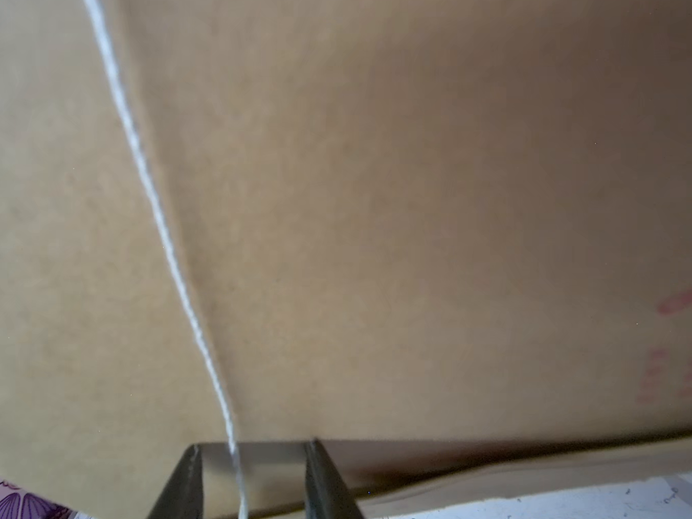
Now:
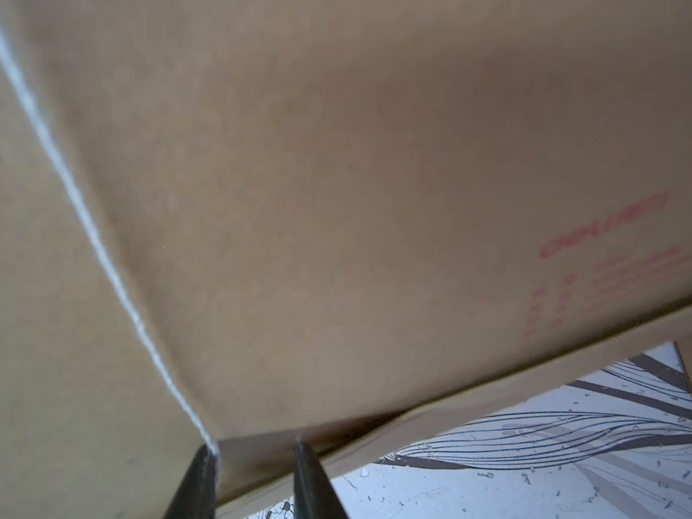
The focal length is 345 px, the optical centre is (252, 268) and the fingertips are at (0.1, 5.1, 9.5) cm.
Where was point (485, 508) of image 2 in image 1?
[543, 500]
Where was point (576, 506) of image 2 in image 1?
[649, 506]
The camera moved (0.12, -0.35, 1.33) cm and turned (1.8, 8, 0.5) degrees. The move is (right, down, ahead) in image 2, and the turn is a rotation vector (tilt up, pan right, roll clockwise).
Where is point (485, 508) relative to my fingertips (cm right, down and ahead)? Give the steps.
Match in image 1: (543, 500)
Lens distortion: small
Corrected for the turn = (543, 500) rotated by (-1.8, -8, -0.5) degrees = (475, 490)
Disparity in y = 490 − 508 = -18 px
Pixels from centre = 490 − 268 = 222 px
Depth = (focal length × move down − pixels from centre × move ahead) / disparity = (345 × (-0.35) − 222 × 1.33) / (-18) = (-120.75 − 295.26) / (-18) = -416.01 / (-18) = 23.1 cm
Right of the camera ≈ 15.6 cm
Down from the camera ≈ 15.0 cm
From the fingertips = (right, down, depth) − fingertips = (15.6, 15.0, 23.1) − (0.1, 5.1, 9.5) = (15.5, 9.9, 13.6) cm
Between the fingers? no
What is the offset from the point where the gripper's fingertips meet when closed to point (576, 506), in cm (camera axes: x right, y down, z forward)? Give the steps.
Match in image 1: (649, 506)
Lens distortion: small
Corrected for the turn = (649, 506) rotated by (-1.8, -8, -0.5) degrees = (560, 486)
Disparity in y = 486 − 506 = -20 px
Pixels from centre = 486 − 268 = 218 px
Depth = (focal length × move down − pixels from centre × move ahead) / disparity = (345 × (-0.35) − 218 × 1.33) / (-20) = (-120.75 − 289.94) / (-20) = -410.69 / (-20) = 20.5 cm
Right of the camera ≈ 19.3 cm
Down from the camera ≈ 13.2 cm
From the fingertips = (right, down, depth) − fingertips = (19.3, 13.2, 20.5) − (0.1, 5.1, 9.5) = (19.2, 8.1, 11.0) cm
Between the fingers? no
